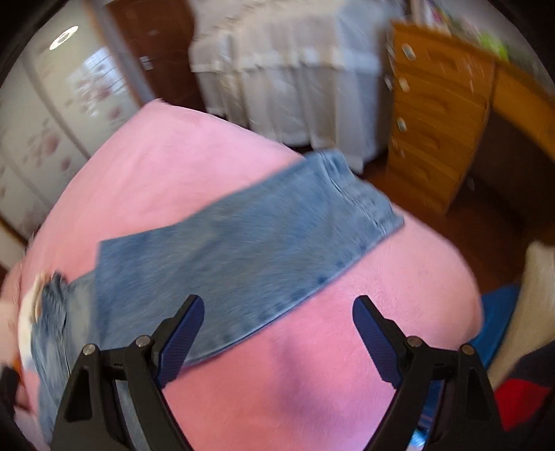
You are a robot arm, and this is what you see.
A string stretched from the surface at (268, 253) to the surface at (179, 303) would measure 0.13 m.
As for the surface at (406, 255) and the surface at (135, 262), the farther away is the surface at (135, 262).
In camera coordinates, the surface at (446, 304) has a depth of 0.16 m.
